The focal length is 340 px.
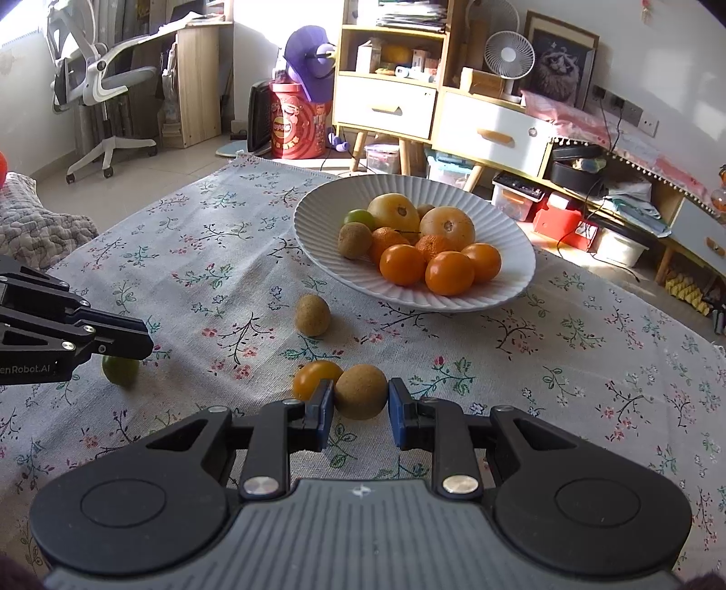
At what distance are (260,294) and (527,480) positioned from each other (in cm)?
22.5

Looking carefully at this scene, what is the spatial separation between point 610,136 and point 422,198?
934mm

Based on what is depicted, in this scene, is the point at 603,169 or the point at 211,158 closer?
the point at 603,169

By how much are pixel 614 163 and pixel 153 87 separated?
6.883 feet

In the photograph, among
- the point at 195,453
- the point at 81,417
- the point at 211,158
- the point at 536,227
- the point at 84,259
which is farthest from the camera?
the point at 211,158

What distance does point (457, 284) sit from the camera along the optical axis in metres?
0.22

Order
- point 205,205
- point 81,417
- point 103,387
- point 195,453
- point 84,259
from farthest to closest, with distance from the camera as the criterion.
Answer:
point 205,205
point 84,259
point 103,387
point 81,417
point 195,453

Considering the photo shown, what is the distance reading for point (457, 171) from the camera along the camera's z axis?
42.63 inches

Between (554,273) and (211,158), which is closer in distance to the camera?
(554,273)

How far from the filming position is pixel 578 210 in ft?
3.11

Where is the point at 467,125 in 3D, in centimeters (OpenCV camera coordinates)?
(34.4, -58.5, 93.1)

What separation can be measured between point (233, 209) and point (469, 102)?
0.90 meters

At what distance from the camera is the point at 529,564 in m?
0.03

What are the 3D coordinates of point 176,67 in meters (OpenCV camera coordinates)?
(-0.894, -1.176, 1.152)

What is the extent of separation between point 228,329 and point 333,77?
3.977 feet

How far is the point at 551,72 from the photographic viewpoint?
84.7 cm

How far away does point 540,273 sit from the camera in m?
0.30

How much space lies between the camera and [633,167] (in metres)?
0.75

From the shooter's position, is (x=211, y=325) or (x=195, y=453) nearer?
(x=195, y=453)

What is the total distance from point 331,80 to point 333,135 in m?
0.23

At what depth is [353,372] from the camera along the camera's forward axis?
13.4 cm

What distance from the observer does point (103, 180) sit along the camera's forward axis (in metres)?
1.21

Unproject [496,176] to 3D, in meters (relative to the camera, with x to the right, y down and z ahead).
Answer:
(0.489, -0.471, 1.074)
